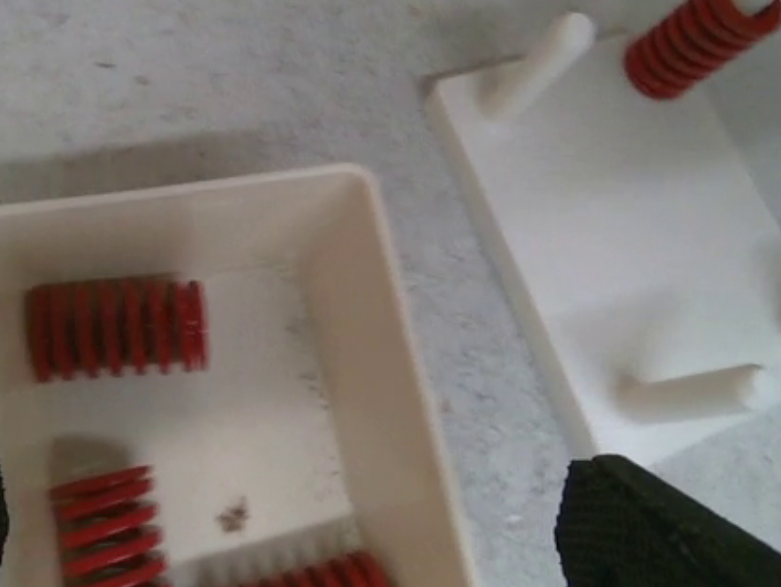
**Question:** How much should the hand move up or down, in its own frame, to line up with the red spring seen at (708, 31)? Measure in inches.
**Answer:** Up 1.0 in.

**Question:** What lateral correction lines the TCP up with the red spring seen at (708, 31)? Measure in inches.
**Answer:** Right 6.0 in.

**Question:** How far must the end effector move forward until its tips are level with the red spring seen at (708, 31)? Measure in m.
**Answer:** Roughly 0.206 m.

